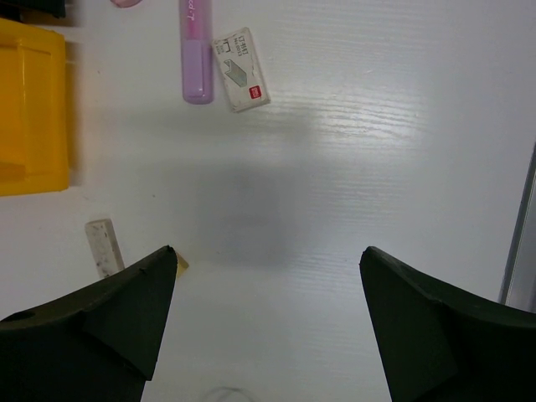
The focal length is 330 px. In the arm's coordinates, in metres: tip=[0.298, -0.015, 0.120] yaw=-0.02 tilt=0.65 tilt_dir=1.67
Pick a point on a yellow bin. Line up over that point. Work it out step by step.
Yellow bin: pixel (34, 163)
Spot straight below the gripper: (283, 197)
Gap right in the picture ≈ -0.188 m
Gap up in the picture ≈ 0.032 m
Picture right, in the arm's axes = (cos(yaw), sin(yaw)) = (cos(-0.02), sin(-0.02)) = (1.000, -0.020)
Picture up, in the arm's axes = (-sin(yaw), cos(yaw)) = (0.020, 1.000)
Move = gap right × picture right + gap up × picture up = -0.188 × (1.000, -0.020) + 0.032 × (0.020, 1.000) = (-0.187, 0.036) m
New position = tip + move = (0.298, -0.015) + (-0.187, 0.036) = (0.111, 0.021) m
Length of the move = √((-0.187)² + 0.036²) = 0.190 m
Lined up already (within 0.02 m)? 0.190 ≥ 0.02, so no
